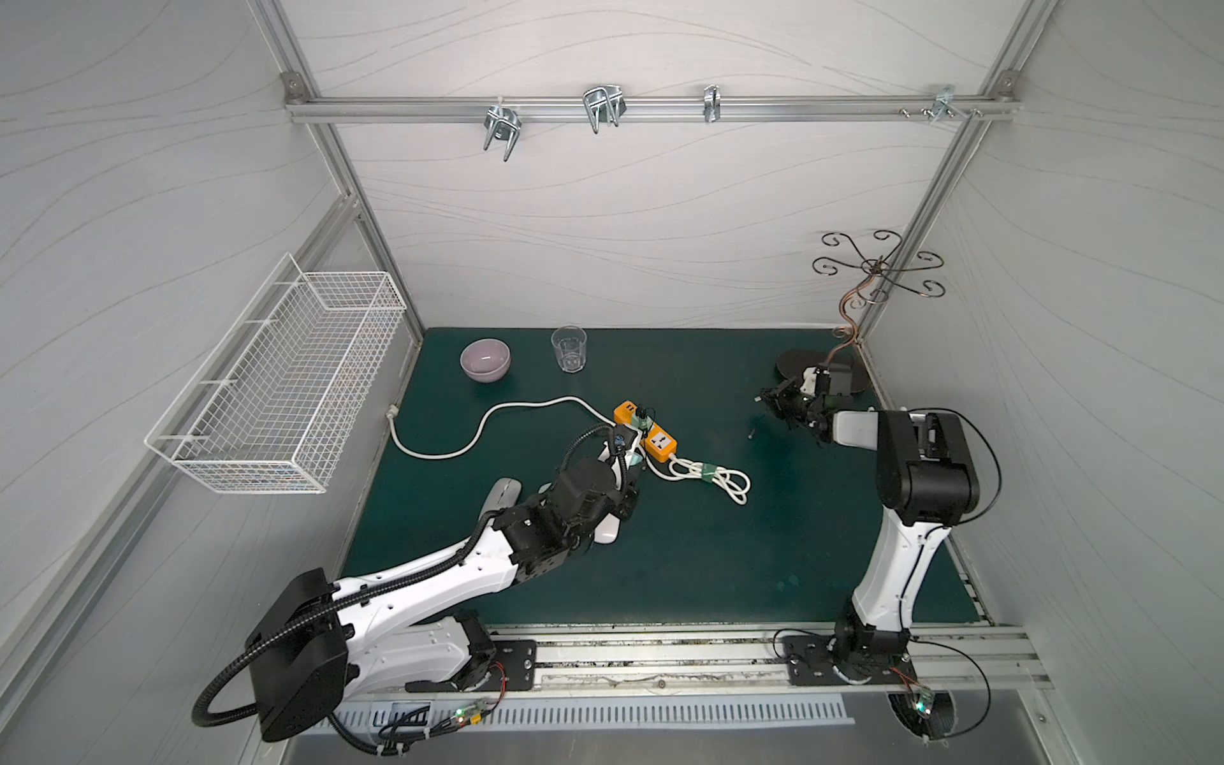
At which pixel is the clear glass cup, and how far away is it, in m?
(569, 342), 1.159 m
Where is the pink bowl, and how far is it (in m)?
(485, 360), 1.130 m
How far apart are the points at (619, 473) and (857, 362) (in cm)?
82.7
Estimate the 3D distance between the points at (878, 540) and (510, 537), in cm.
49.6
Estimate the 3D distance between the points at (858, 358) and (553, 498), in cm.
93.2
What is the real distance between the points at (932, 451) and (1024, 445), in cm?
31.5
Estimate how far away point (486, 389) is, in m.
1.121
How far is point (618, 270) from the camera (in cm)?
113.4
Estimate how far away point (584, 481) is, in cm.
57.2
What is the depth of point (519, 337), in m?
1.136
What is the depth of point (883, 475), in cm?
58.8
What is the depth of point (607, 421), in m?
1.047
